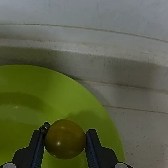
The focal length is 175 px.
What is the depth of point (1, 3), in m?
0.152
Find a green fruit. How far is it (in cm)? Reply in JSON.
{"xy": [65, 138], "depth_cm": 10.6}
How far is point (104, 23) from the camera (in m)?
0.153
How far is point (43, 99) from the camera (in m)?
0.176
